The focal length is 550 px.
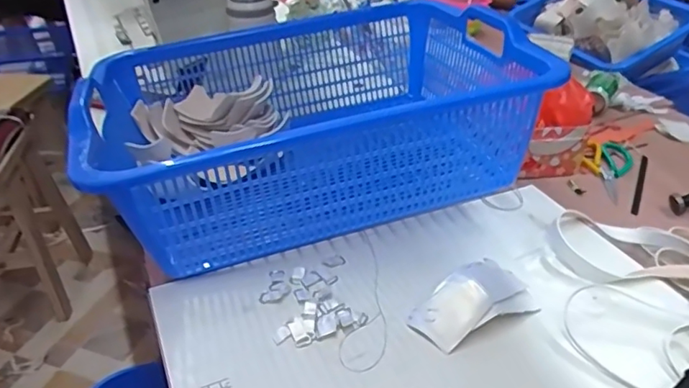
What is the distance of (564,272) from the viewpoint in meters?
0.639

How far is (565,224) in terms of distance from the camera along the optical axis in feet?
2.312

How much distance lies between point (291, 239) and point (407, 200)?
141 millimetres

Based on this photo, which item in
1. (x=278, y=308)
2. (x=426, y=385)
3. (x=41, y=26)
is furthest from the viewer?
(x=41, y=26)

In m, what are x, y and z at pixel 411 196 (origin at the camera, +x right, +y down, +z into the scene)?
(0.078, 0.002, 0.641)

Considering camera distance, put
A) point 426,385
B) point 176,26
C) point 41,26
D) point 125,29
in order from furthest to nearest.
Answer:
point 41,26, point 125,29, point 176,26, point 426,385

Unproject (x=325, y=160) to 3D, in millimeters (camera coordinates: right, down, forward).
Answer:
(-19, -35, 574)

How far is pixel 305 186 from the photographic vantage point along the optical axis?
58.2 cm

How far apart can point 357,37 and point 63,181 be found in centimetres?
152.3

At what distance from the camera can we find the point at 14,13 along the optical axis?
2.096 metres

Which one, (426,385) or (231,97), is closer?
(426,385)

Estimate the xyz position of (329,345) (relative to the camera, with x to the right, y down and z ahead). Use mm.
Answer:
(-14, 148, 548)

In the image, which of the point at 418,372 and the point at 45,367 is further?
the point at 45,367

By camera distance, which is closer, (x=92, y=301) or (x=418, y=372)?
(x=418, y=372)

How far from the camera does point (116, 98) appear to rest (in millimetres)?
750

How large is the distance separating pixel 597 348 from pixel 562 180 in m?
0.464

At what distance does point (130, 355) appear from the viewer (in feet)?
4.791

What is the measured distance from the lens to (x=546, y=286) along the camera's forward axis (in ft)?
2.033

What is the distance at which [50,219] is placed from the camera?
159.5 centimetres

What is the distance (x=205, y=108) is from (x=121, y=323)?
3.096 feet

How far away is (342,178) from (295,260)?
0.123 meters

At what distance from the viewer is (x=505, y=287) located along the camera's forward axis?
1.883 feet

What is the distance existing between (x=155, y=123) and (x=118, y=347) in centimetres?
88.1
